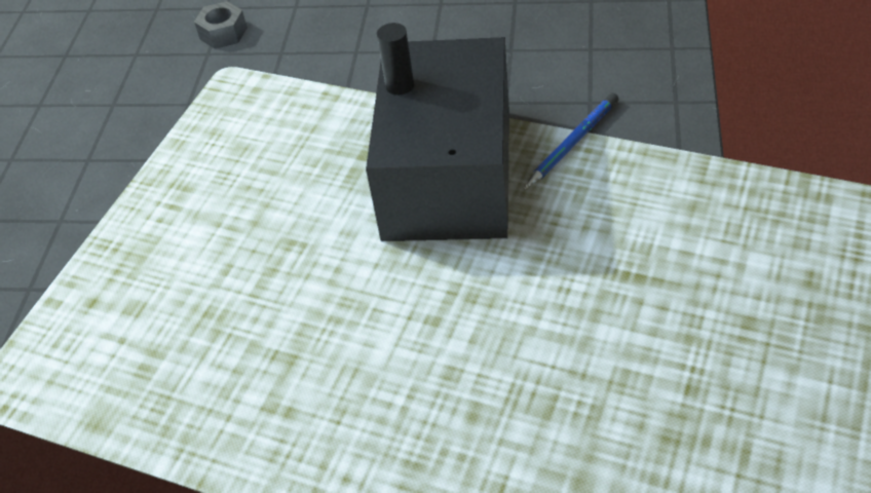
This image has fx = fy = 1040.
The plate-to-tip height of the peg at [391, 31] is 4 cm.
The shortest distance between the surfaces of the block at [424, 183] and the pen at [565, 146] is 1 cm.
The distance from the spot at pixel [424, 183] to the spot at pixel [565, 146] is 12 cm.
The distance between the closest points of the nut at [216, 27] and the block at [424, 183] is 16 cm.
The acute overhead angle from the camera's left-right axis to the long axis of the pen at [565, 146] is 51°.
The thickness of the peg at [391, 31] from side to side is 2 cm.
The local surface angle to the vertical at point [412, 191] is 0°.
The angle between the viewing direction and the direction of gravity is 41°.
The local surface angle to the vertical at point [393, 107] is 90°.
